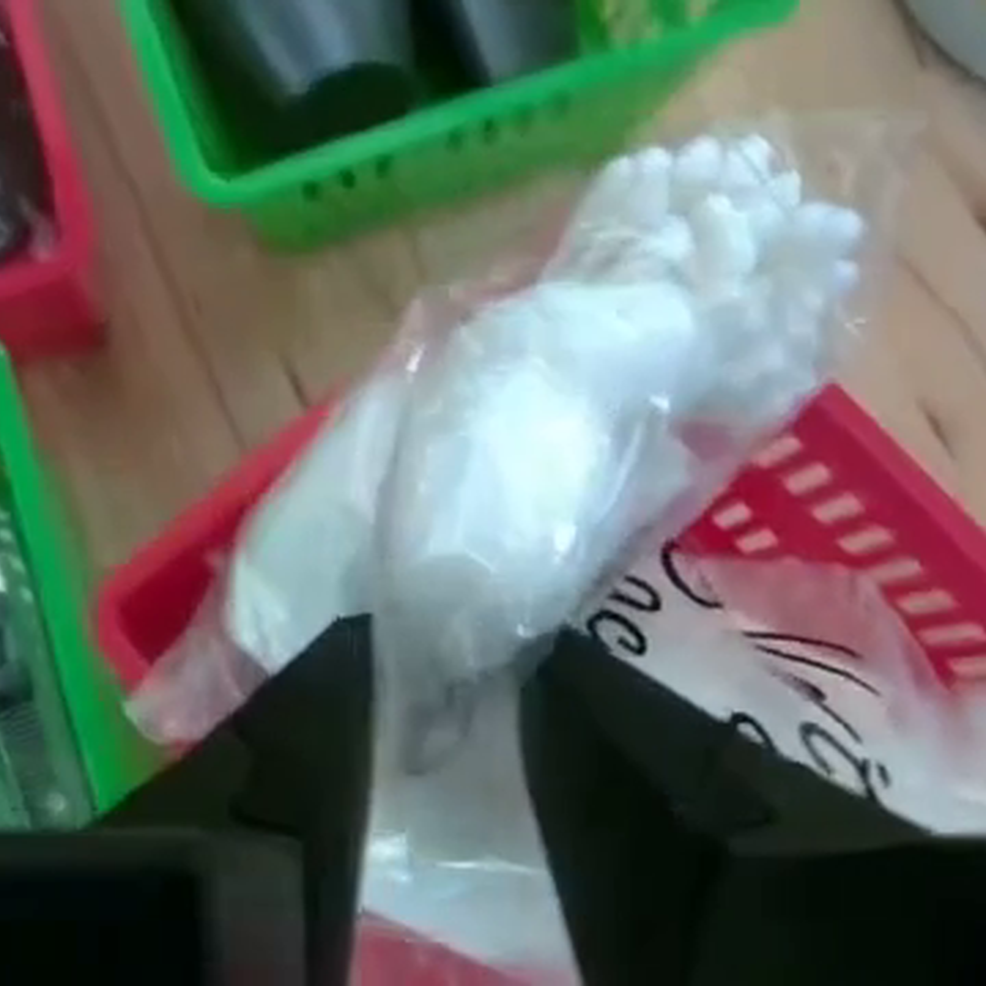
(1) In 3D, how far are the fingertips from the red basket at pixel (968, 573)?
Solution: approx 0.086 m
